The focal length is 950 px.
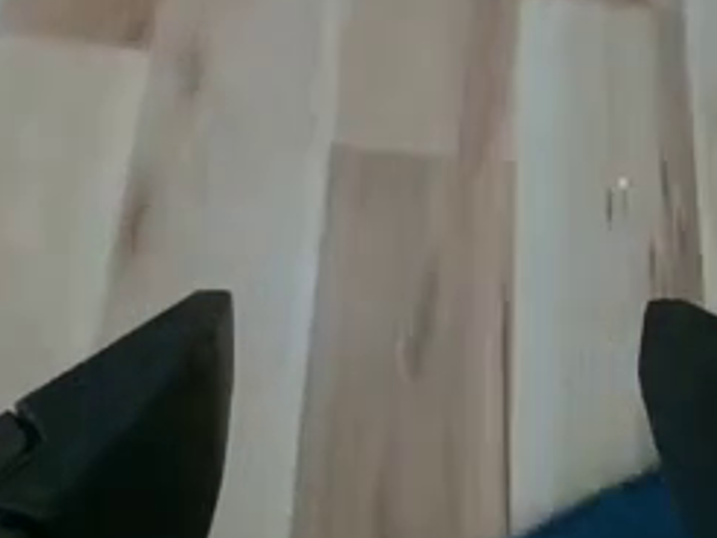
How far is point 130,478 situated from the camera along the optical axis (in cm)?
7.1

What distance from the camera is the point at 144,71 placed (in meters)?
0.217

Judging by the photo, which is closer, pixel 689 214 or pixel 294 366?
pixel 294 366

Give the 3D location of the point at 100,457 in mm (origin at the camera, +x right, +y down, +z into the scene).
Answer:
(-18, 13, 68)

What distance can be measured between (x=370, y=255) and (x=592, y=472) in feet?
0.212

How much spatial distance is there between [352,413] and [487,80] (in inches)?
3.39

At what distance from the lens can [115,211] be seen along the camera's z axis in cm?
20.6

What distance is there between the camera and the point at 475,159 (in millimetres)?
219

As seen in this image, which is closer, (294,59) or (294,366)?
(294,366)

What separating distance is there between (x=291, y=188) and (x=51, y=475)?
5.92 inches

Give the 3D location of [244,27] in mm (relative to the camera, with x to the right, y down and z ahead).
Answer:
(-27, -58, 223)

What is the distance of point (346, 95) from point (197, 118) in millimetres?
35

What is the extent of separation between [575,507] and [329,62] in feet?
0.370

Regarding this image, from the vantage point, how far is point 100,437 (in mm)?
70

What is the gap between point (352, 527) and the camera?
0.191 meters

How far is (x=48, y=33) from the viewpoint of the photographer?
0.714 feet

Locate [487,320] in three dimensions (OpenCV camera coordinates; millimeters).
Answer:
(28, 11, 207)

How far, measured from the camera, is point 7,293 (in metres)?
0.198

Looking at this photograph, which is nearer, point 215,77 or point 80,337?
point 80,337

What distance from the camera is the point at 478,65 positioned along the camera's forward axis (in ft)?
0.743

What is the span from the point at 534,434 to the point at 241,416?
0.060 m
